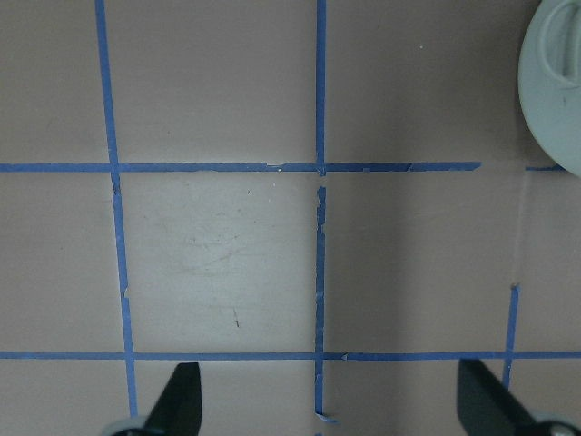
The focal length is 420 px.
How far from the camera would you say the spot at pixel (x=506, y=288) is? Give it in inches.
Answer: 20.2 inches.
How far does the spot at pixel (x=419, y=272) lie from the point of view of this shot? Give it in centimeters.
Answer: 50.7 centimeters.
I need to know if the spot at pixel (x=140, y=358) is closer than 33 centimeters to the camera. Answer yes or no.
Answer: No.
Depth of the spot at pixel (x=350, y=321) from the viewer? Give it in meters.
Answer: 0.520 meters.
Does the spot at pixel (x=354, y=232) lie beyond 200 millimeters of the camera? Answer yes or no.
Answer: Yes.
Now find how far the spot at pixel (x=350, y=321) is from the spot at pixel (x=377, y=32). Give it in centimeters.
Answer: 33.4 centimeters.
